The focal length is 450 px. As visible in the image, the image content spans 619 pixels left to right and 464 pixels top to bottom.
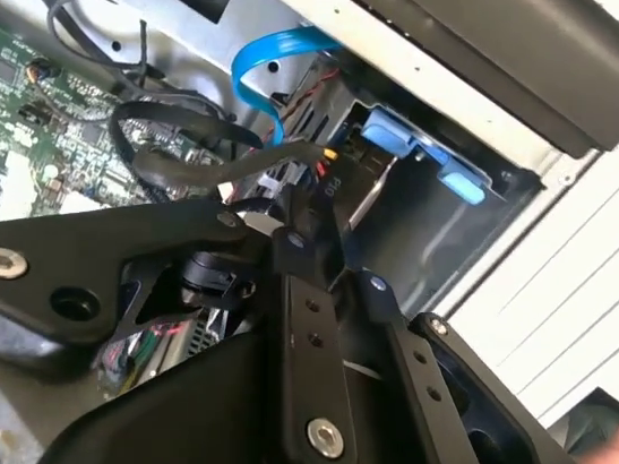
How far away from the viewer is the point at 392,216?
25.0 cm

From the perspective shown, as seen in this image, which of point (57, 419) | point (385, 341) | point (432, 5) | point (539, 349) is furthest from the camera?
point (539, 349)

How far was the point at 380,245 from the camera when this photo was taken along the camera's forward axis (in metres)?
0.243

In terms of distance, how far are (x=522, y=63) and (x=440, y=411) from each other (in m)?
0.102

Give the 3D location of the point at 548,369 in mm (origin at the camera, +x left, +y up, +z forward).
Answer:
(-212, -122, 400)

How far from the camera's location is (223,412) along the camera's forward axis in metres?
0.070

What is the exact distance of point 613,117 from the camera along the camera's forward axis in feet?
0.450

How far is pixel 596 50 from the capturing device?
0.435ft

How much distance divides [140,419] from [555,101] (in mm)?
138

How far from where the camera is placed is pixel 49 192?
0.987 feet

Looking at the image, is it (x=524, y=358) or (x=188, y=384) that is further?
(x=524, y=358)

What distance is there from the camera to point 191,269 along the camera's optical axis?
0.336 feet

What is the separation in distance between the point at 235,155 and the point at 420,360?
0.225m

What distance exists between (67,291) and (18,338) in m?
0.010

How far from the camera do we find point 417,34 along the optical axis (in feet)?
0.418

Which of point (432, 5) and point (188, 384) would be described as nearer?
point (188, 384)

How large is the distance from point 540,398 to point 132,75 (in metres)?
0.433

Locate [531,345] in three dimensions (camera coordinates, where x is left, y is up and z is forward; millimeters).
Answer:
(-190, -98, 387)

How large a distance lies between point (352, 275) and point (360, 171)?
5.0 centimetres

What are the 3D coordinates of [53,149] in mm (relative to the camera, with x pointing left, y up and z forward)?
(169, 54, 290)

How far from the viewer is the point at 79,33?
0.878 ft

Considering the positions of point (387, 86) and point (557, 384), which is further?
point (557, 384)

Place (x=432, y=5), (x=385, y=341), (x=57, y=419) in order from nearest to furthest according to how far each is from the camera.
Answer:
(x=57, y=419)
(x=385, y=341)
(x=432, y=5)
